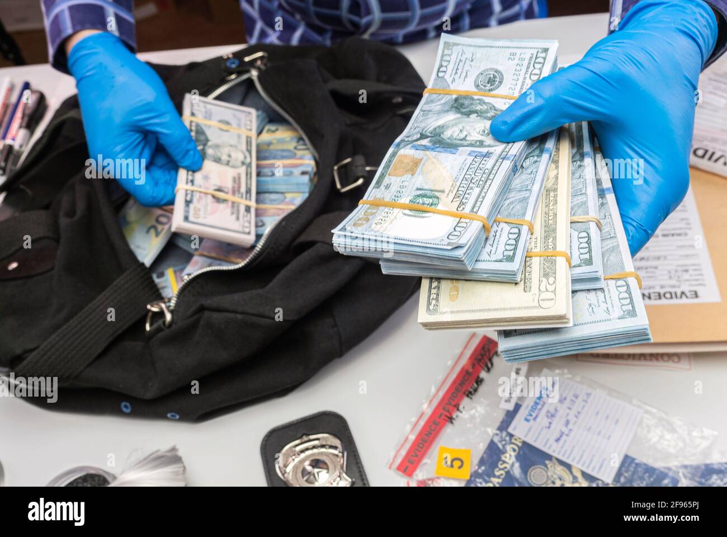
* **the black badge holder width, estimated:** 7.4 cm.
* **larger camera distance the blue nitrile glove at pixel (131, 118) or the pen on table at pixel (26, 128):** The pen on table.
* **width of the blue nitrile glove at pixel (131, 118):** 8.0 cm.
